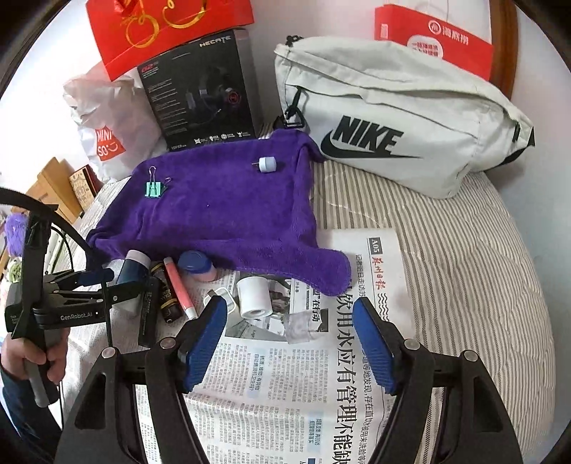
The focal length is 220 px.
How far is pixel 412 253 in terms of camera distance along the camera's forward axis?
0.219 meters

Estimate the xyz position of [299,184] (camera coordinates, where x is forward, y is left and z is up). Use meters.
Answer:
(0.251, -0.011, 0.069)

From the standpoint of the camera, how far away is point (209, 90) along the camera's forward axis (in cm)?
30.7

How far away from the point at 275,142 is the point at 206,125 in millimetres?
173

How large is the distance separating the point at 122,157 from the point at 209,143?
0.202 metres

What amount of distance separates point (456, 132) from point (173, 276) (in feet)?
1.200

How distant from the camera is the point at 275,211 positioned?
0.877 ft

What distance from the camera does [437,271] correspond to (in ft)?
0.659

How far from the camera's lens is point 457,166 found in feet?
0.665

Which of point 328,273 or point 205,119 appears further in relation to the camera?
point 205,119

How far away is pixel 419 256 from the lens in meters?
0.215

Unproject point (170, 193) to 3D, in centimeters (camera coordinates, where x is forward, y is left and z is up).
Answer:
(32.2, 20.0, 8.4)

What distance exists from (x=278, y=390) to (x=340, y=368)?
5.5 cm

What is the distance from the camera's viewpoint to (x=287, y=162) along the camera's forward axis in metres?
0.318

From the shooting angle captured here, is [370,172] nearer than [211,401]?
No

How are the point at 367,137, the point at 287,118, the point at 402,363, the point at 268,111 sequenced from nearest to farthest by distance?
the point at 402,363, the point at 367,137, the point at 287,118, the point at 268,111

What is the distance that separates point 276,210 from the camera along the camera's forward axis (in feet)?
0.880
